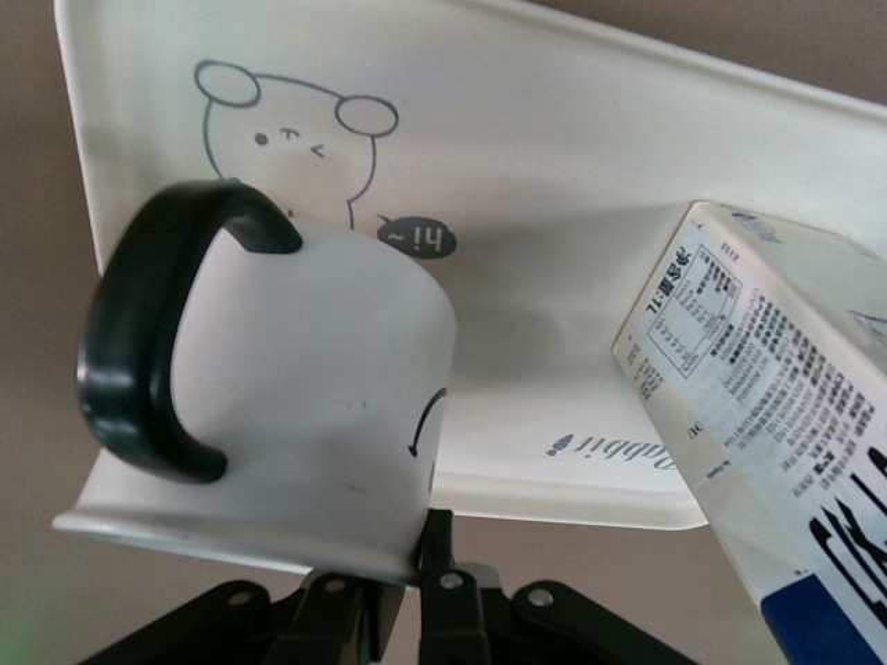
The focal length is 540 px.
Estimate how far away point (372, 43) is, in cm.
15.3
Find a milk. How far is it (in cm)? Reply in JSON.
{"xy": [776, 416], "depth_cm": 15.0}
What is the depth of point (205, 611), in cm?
10.7
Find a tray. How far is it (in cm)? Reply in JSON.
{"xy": [555, 168], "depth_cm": 17.9}
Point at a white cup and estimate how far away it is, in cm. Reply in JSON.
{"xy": [319, 416], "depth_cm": 12.5}
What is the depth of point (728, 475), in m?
0.163
